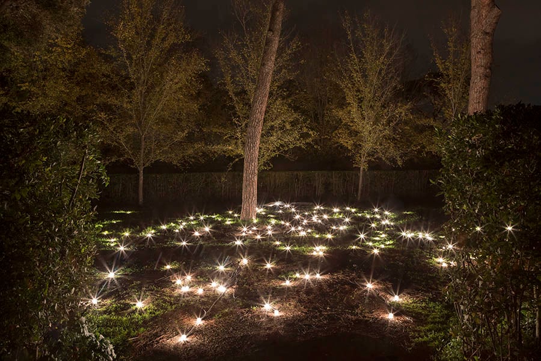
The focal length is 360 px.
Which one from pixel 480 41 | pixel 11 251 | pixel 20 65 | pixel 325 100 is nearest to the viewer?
pixel 11 251

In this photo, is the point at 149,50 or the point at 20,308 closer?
the point at 20,308

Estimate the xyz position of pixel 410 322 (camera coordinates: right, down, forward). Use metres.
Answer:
(1.73, 1.76, 4.43)

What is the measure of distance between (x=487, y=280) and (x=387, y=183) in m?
16.7

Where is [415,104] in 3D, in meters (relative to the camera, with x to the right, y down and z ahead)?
(8.94, -4.68, 22.09)

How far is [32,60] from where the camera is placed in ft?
36.2

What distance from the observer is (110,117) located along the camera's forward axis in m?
13.4

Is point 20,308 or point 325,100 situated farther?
point 325,100

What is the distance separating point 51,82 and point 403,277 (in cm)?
1256

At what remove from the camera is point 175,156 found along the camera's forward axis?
1480 centimetres

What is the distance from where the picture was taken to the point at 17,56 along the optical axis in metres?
10.5

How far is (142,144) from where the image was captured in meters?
13.7

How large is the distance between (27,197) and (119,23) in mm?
12425

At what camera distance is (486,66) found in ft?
21.7

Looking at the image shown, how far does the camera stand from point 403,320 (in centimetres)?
450

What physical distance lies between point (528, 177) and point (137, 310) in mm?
4521

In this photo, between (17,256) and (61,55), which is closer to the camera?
(17,256)

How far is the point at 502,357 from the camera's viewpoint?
2865 millimetres

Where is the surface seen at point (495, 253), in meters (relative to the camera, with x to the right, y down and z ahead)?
(1.65, 0.53, 2.64)

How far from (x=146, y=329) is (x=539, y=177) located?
4150 mm

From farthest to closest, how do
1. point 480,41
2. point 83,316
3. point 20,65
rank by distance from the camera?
point 20,65
point 480,41
point 83,316

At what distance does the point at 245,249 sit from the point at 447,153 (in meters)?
5.32

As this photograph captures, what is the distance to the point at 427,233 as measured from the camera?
9.34 m
